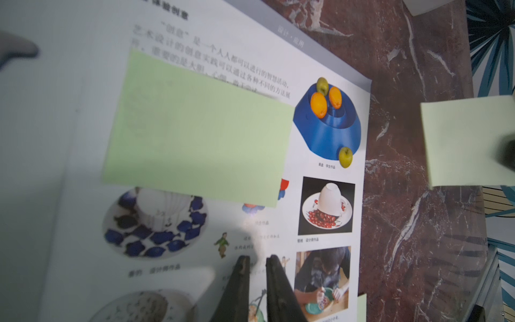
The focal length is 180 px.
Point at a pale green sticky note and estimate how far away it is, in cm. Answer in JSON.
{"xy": [201, 134], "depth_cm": 8.5}
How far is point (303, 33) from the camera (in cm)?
12.9
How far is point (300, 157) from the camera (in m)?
0.122
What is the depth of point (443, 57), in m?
0.291
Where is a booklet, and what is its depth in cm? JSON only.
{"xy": [147, 248], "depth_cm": 7.4}
